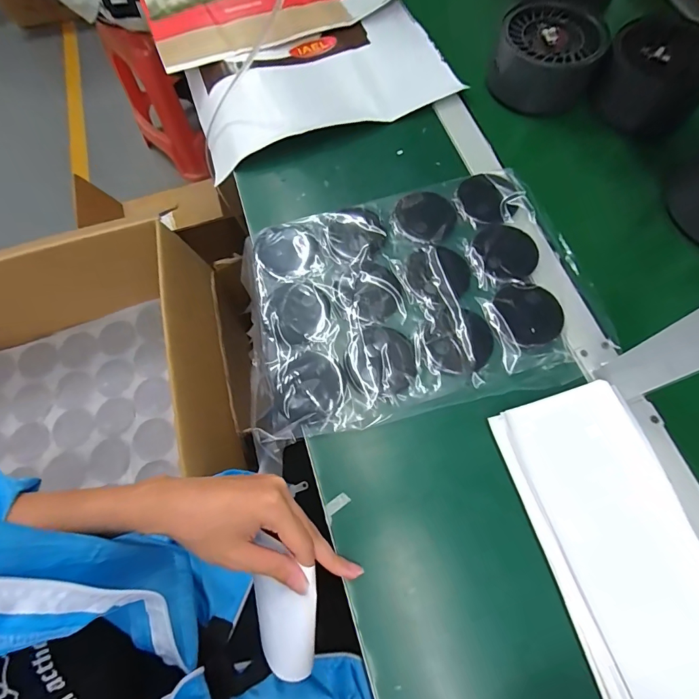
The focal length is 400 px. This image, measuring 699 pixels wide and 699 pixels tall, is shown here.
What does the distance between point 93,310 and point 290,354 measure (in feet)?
1.925

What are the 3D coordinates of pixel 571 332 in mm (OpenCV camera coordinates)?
(239, -18, 428)

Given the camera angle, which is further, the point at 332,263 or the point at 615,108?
the point at 615,108

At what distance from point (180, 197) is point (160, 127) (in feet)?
1.967

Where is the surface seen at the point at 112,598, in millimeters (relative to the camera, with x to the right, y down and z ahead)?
(-160, 169, 269)

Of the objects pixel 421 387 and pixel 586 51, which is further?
pixel 586 51

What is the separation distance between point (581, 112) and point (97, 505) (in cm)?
72.6

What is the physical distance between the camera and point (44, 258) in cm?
67.1

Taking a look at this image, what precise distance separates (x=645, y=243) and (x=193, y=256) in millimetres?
721

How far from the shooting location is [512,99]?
0.549m

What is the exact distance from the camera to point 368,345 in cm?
42.6

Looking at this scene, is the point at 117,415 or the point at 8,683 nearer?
the point at 8,683

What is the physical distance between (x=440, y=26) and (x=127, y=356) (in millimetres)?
914

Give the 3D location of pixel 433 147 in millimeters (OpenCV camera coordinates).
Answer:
(115, -275, 542)

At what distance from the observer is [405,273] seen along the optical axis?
1.514 ft

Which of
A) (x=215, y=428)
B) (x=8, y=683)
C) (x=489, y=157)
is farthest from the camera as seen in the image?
(x=215, y=428)

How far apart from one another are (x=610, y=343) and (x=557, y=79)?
363 millimetres

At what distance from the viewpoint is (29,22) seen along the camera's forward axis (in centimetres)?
193.2

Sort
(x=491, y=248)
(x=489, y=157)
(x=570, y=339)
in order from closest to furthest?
(x=570, y=339), (x=491, y=248), (x=489, y=157)

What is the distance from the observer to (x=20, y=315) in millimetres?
760

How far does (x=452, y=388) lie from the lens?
41.2 cm

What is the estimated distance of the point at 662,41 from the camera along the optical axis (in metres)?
0.509

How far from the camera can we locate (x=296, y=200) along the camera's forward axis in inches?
20.46
